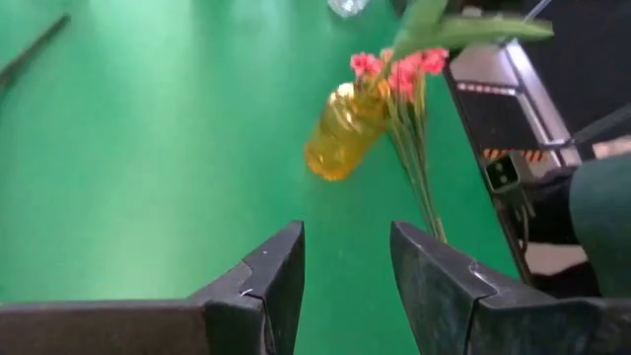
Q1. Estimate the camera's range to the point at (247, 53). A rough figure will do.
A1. 0.42 metres

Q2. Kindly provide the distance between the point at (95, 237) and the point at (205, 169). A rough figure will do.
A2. 0.12 metres

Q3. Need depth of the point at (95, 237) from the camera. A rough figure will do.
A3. 0.28 metres

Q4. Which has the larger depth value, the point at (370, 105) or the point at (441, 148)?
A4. the point at (441, 148)

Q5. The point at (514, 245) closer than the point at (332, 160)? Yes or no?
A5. no

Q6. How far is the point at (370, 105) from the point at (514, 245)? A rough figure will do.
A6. 0.28 metres

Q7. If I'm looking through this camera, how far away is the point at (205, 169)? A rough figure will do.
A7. 0.34 metres

